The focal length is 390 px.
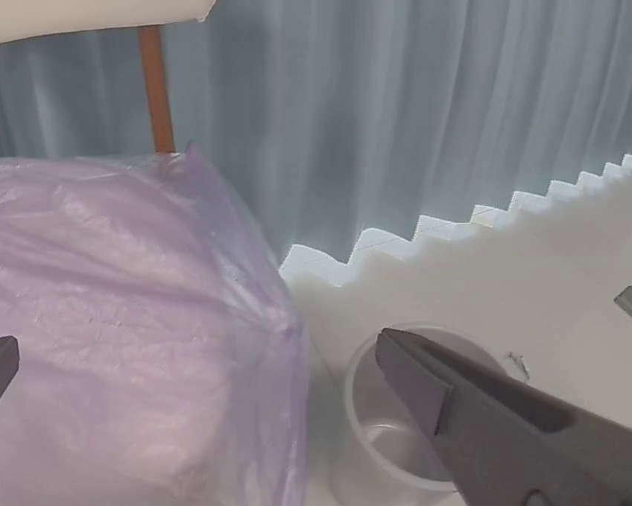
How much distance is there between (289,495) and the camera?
22.2 cm

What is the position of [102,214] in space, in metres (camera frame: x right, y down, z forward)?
(-0.154, -0.023, 0.253)

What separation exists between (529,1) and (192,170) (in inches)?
37.96

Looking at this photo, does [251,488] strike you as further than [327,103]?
No

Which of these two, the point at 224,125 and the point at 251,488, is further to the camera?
the point at 224,125

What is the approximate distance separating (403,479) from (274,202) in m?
0.511

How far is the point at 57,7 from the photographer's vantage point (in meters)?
0.278

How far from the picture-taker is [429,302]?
3.093 feet

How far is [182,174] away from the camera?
0.391 metres

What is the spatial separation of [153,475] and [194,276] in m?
0.148

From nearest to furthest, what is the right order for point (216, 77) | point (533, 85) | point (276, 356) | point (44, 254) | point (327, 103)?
point (44, 254) < point (276, 356) < point (216, 77) < point (327, 103) < point (533, 85)

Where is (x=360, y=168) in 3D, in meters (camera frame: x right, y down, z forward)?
(0.094, -0.168, 0.794)

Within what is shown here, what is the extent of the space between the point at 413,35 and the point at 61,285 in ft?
2.700

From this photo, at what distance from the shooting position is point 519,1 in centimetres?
75.8

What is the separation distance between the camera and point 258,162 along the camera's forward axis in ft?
2.277

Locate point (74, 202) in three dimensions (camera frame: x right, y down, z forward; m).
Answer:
(-0.172, -0.030, 0.241)

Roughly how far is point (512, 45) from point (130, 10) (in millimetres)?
871

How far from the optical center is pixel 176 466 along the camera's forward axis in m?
0.196

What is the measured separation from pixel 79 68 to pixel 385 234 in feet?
2.873

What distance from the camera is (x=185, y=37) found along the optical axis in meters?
0.504

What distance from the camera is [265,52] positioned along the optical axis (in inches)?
21.98

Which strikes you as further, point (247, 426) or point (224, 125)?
point (224, 125)

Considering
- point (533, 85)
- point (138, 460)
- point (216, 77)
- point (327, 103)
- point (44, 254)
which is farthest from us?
point (533, 85)
